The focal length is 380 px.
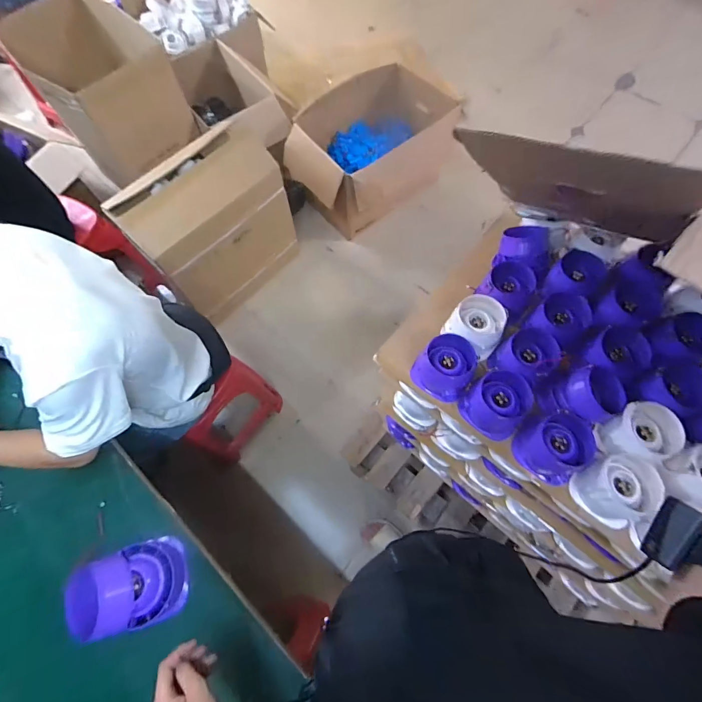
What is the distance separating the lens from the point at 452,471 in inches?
46.64

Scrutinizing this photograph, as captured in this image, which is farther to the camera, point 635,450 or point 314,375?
point 314,375

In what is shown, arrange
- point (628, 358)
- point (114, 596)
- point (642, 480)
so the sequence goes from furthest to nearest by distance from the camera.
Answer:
1. point (628, 358)
2. point (642, 480)
3. point (114, 596)

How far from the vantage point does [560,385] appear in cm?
86.5

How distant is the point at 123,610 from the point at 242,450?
0.93 meters

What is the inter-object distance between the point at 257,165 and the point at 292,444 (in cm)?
105.2

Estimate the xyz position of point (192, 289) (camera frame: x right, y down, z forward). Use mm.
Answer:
(-578, -224, 1386)

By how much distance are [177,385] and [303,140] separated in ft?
3.73

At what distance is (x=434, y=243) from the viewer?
174.3 centimetres

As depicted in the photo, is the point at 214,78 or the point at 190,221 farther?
the point at 214,78

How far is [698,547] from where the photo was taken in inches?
15.35

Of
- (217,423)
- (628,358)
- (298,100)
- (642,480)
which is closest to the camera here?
(642,480)

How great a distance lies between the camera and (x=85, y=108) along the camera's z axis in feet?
4.36

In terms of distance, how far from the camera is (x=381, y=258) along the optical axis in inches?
70.02

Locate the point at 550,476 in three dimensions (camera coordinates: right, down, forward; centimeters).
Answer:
(42.7, 26.9, 81.5)

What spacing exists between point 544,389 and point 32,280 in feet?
3.28

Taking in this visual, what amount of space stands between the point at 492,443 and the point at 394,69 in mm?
1680

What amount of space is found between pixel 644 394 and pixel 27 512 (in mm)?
1311

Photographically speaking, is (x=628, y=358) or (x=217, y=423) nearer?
(x=628, y=358)

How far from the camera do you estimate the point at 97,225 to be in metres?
1.38

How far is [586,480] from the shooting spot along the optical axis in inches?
31.11

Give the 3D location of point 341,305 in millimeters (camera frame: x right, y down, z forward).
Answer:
(-43, -211, 1749)

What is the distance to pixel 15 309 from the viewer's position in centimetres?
56.2
